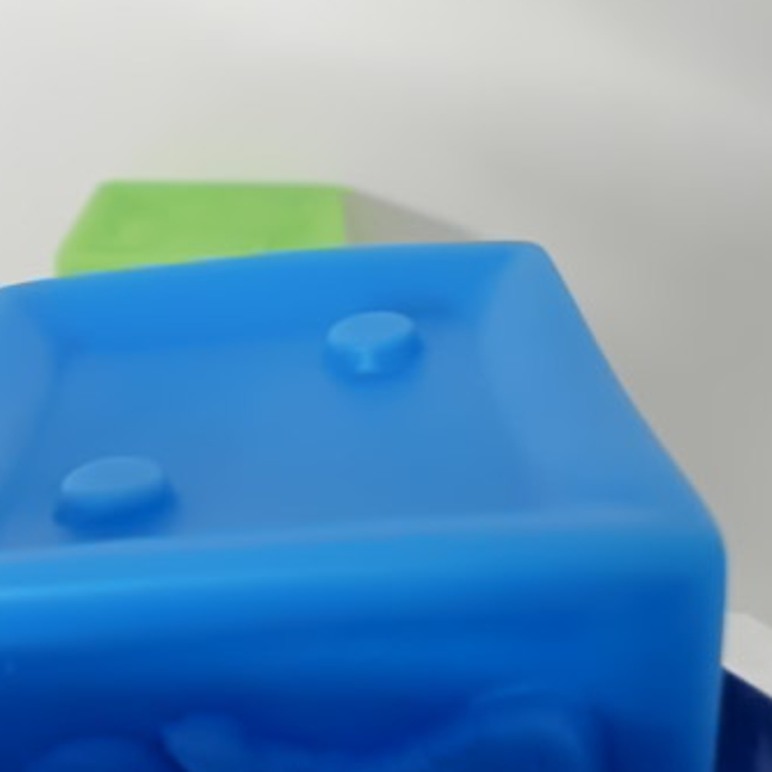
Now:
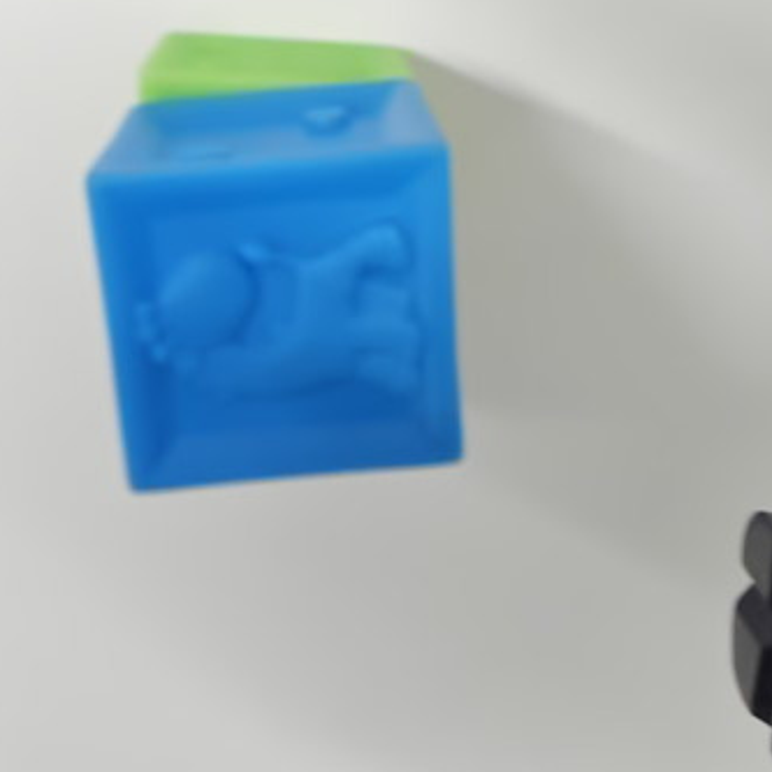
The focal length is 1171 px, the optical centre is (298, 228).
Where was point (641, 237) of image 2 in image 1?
[608, 363]
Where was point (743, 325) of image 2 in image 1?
[720, 447]
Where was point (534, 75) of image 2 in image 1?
[485, 205]
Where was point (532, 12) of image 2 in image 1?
[479, 142]
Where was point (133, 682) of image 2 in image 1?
out of view
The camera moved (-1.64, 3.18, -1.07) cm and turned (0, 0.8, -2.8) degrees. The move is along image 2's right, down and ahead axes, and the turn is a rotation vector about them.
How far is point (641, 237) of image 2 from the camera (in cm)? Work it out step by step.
In image 1: (608, 363)
Lens distortion: small
Corrected for the turn = (608, 363) rotated by (0, -0.8, 2.8) degrees = (584, 377)
Disparity in y = 377 − 237 = 140 px
Pixels from centre = 377 − 228 = 149 px
Depth = (focal length × move down − pixels from centre × move ahead) ÷ disparity = (1171 × 3.18 − 149 × (-1.07)) ÷ 140 = (3723.78 − (-159.43)) ÷ 140 = 3883.21 ÷ 140 = 27.7 cm
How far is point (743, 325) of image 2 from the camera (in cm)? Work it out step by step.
In image 1: (720, 447)
Lens distortion: small
Corrected for the turn = (720, 447) rotated by (0, -0.8, 2.8) degrees = (691, 466)
Disparity in y = 466 − 325 = 141 px
Pixels from centre = 466 − 228 = 238 px
Depth = (focal length × move down − pixels from centre × move ahead) ÷ disparity = (1171 × 3.18 − 238 × (-1.07)) ÷ 141 = (3723.78 − (-254.66)) ÷ 141 = 3978.44 ÷ 141 = 28.2 cm
